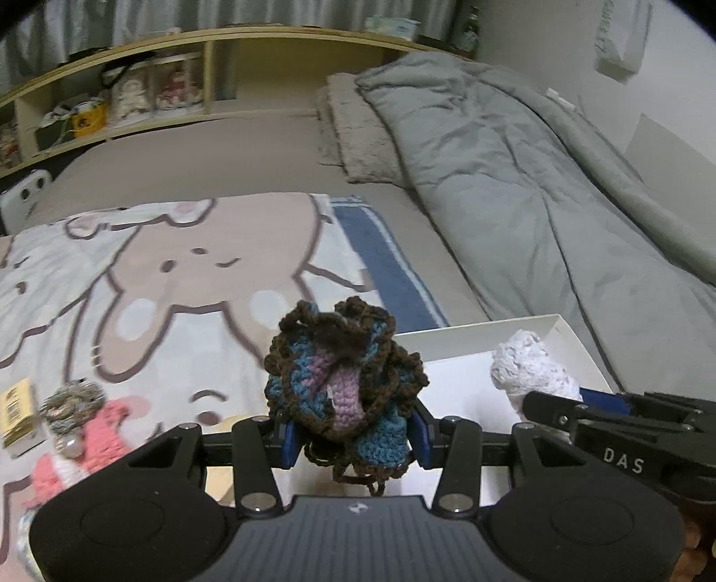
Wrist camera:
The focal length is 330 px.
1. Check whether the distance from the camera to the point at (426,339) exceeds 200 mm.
Yes.
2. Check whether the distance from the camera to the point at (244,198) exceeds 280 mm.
Yes.
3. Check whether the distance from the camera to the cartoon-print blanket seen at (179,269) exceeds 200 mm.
Yes.
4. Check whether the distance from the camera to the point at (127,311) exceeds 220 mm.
Yes.
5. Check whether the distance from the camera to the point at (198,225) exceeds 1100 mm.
No.
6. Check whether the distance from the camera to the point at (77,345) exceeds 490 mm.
No.
